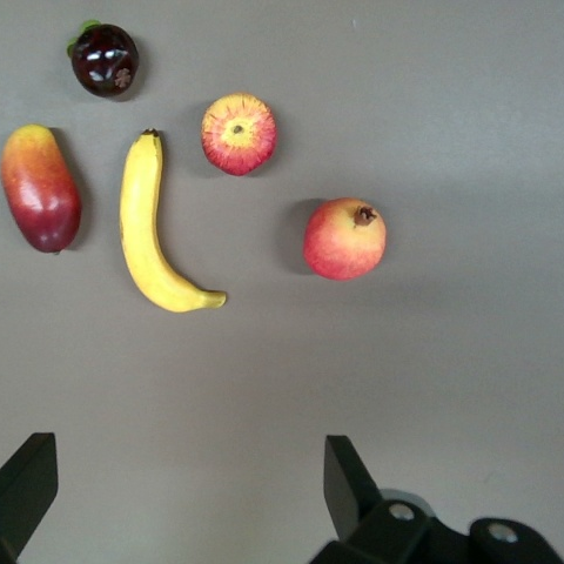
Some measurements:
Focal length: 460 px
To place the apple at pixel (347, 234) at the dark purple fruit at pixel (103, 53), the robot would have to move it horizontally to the left in the image.
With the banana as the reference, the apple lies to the right in the picture.
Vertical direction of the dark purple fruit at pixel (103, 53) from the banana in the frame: up
